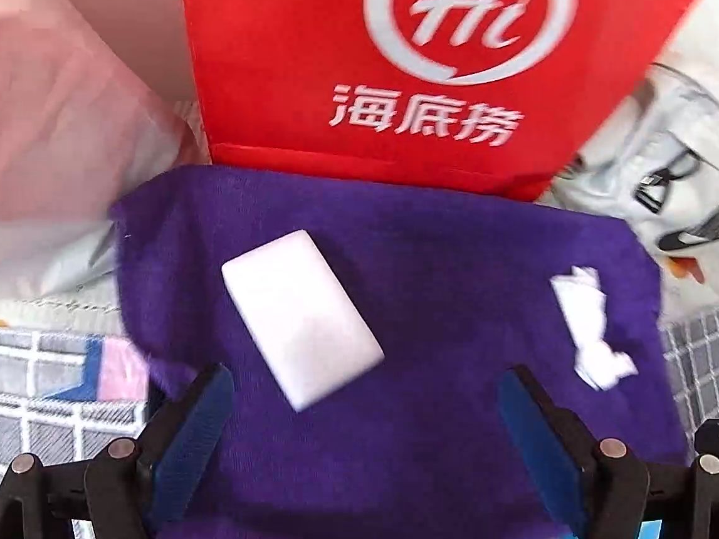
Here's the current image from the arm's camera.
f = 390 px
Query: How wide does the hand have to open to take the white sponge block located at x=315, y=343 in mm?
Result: about 51 mm
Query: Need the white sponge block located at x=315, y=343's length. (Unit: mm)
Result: about 80 mm
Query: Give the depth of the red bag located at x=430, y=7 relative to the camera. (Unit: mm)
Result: about 122 mm
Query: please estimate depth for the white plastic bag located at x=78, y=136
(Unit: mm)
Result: about 126 mm
